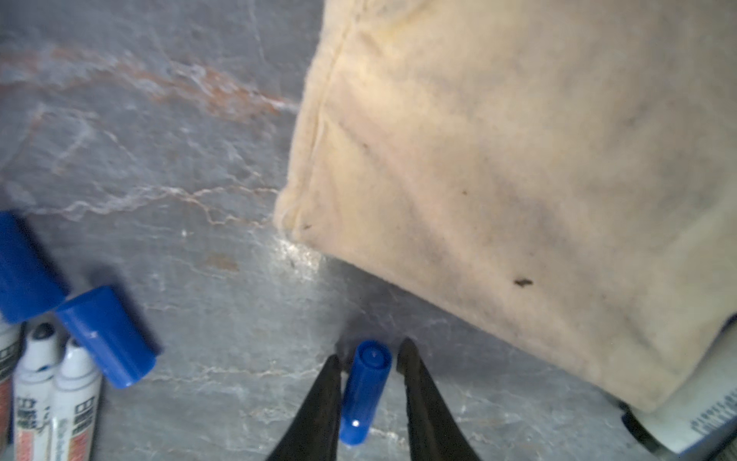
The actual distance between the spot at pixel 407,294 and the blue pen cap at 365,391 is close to 0.034 m.
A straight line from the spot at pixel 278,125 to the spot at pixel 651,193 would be 0.097 m long.
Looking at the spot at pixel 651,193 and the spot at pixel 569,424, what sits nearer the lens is the spot at pixel 651,193.
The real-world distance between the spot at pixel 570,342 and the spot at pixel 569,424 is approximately 0.044 m.
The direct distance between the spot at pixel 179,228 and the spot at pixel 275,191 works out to 0.036 m.
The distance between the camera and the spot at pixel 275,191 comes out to 0.078 m.
